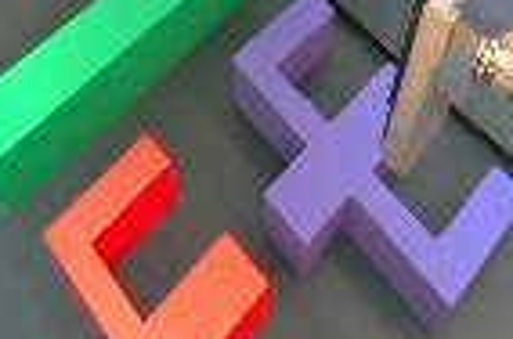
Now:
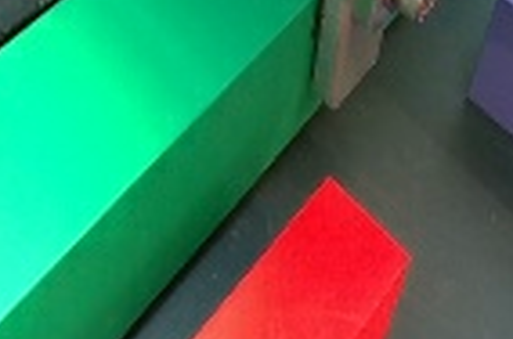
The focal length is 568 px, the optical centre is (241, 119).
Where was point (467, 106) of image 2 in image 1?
[232, 104]
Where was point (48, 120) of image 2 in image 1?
[42, 114]
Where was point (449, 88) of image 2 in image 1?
[226, 96]
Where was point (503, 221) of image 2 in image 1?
[235, 155]
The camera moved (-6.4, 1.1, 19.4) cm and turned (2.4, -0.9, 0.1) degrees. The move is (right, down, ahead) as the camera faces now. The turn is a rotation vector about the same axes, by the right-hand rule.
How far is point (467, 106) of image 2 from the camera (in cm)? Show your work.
Same point in image 1: (232, 104)
Lens distortion: small
With the camera's turn undone = (232, 104) rotated by (-2.4, 0.9, -0.1) degrees = (241, 128)
Parallax in x = 241 - 467 = -226 px
Pixels from centre = 241 - 241 = 0 px
Depth = (focal length × move right - pixels from centre × move ahead) / parallax = (568 × (-6.4) - 0 × 19.4) / (-226) = (-3635.2 - 0) / (-226) = -3635.2 / (-226) = 16.1 cm
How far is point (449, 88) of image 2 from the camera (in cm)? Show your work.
Same point in image 1: (226, 96)
Lens distortion: small, but non-square pixels can throw off triangulation
Estimated depth ≈ 16.2 cm
